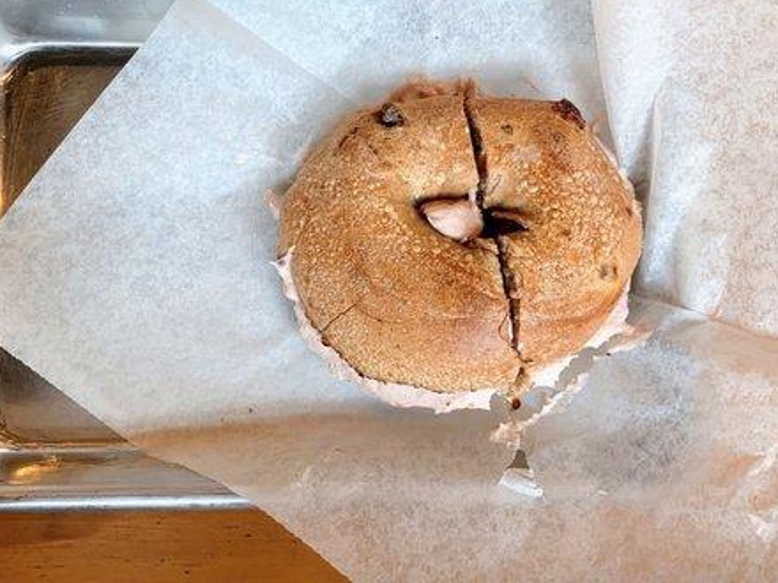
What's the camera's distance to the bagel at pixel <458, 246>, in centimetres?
Approximately 44.7 centimetres.
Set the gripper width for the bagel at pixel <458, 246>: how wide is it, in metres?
Approximately 0.104 metres.
